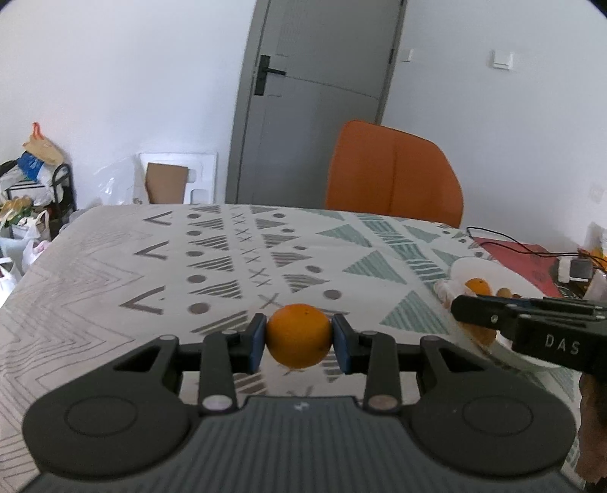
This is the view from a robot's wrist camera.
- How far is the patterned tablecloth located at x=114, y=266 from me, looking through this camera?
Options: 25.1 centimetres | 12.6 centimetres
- 25.1 centimetres
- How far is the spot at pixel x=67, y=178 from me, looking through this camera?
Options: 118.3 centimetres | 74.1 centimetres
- 118.3 centimetres
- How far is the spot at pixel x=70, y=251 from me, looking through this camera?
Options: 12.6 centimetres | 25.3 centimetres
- 25.3 centimetres
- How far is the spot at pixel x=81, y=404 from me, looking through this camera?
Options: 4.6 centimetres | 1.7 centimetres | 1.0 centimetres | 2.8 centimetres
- 4.6 centimetres
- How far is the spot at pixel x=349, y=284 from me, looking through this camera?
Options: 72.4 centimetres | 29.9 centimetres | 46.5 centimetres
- 29.9 centimetres
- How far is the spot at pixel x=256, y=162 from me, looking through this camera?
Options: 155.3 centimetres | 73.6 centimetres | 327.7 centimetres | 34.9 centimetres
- 155.3 centimetres
